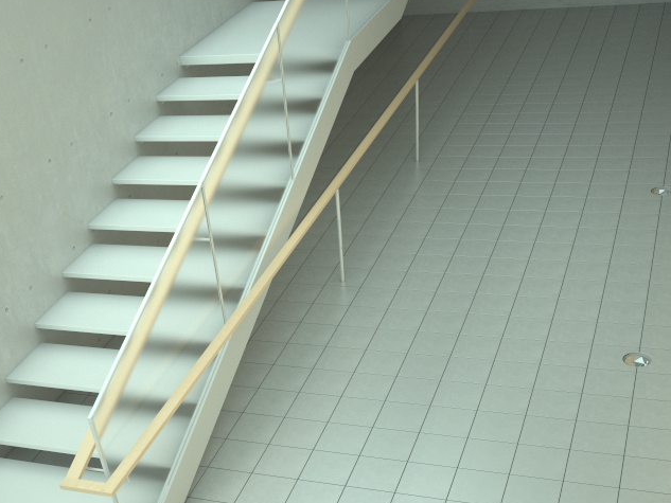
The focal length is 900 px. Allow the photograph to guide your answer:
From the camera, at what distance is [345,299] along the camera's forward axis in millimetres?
7845

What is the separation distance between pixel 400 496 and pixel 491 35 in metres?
10.0

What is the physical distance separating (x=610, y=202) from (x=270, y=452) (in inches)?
179

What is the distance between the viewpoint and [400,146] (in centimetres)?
1089

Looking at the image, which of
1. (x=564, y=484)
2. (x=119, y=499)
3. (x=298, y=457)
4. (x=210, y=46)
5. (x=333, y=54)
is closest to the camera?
(x=119, y=499)

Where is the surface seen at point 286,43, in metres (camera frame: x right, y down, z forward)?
(-0.35, -1.35, 6.92)

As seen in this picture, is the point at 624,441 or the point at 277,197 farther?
the point at 277,197

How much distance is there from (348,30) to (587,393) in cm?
366

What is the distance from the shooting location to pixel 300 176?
7261 mm

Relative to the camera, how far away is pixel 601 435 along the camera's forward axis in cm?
588

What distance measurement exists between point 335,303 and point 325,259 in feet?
2.71

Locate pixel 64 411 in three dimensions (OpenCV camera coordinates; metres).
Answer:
(-1.85, 1.04, 6.06)

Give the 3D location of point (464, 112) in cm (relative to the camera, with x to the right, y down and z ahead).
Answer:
(147, -149, 1164)

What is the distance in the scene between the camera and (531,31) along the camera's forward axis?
14315mm

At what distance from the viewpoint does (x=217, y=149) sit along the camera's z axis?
586cm

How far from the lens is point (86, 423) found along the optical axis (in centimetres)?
591

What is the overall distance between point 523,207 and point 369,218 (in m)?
1.43

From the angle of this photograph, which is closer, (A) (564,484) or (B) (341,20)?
(A) (564,484)

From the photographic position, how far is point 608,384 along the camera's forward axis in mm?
6395

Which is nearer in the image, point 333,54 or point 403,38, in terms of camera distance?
point 333,54

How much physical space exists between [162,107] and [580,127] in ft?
15.5

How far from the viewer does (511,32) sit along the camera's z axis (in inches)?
566

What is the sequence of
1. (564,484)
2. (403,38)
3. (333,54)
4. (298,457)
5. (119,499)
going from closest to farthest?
(119,499) < (564,484) < (298,457) < (333,54) < (403,38)
